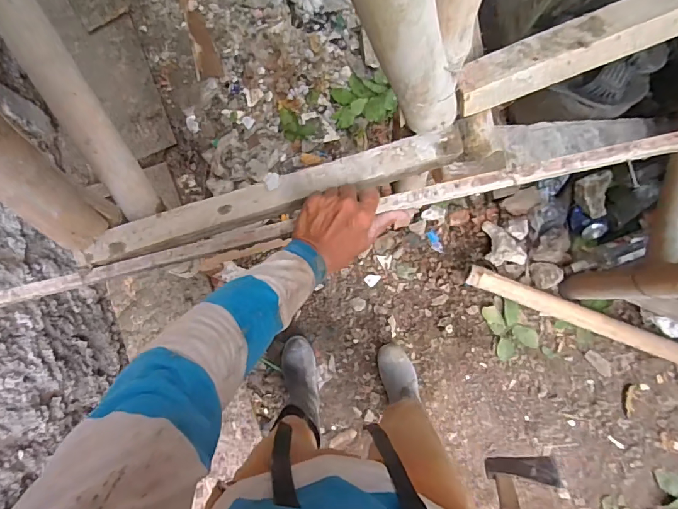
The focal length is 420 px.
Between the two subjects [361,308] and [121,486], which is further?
[361,308]

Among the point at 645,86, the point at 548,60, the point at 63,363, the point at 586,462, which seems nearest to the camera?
the point at 548,60

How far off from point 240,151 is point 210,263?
15.72 inches

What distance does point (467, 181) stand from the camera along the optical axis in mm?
530

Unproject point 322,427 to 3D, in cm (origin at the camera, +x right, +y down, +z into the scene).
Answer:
(-5.3, 52.4, 127.4)

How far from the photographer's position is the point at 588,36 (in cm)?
49.0

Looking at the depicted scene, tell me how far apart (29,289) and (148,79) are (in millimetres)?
1052

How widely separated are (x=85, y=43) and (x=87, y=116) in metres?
1.08

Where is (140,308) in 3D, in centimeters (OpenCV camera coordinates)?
(-60.2, 16.3, 122.2)

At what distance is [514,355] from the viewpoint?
132.0cm

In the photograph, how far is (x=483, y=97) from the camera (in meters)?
0.51

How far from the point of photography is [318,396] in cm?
125.0

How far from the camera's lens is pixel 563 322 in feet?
4.38

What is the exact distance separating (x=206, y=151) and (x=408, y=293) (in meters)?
0.81

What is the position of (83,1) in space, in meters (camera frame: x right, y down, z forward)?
(-0.851, -0.841, 1.325)

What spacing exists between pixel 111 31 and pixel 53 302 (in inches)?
36.73

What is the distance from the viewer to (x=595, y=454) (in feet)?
4.27

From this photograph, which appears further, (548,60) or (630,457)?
(630,457)

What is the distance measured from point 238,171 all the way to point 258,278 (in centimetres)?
102.2

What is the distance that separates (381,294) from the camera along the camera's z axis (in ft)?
4.36

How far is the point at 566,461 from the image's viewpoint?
4.276ft

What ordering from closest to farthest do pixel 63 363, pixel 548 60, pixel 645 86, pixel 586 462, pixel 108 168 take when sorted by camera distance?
pixel 548 60 < pixel 108 168 < pixel 63 363 < pixel 645 86 < pixel 586 462
